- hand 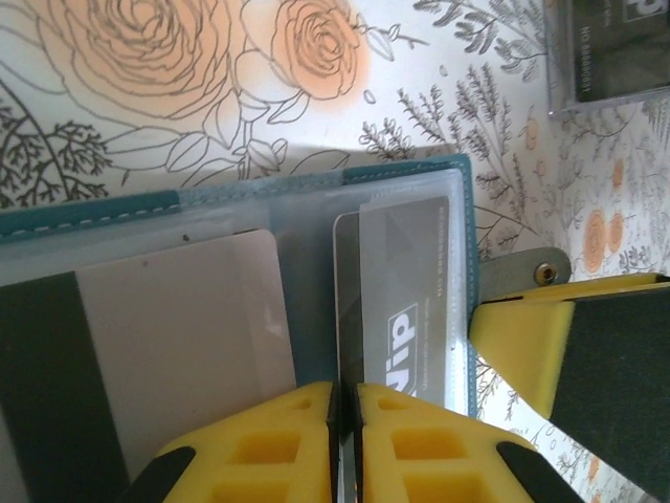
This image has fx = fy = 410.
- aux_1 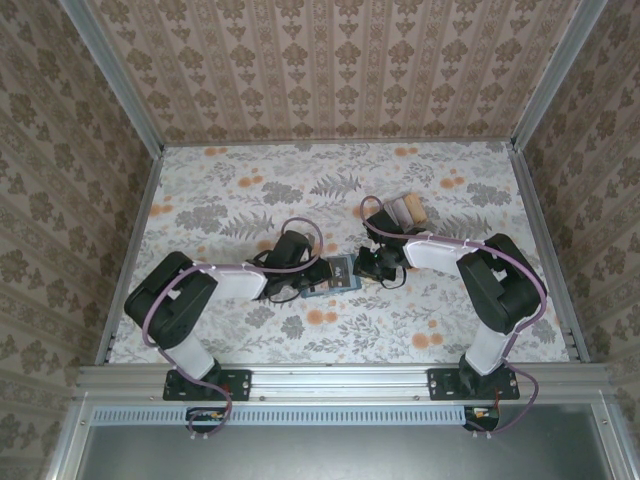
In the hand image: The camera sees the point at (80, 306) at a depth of 0.07 m.
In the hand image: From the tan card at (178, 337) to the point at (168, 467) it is 0.02 m.
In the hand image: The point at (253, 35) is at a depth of 0.09 m.
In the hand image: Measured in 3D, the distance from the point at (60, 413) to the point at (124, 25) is 0.07 m.
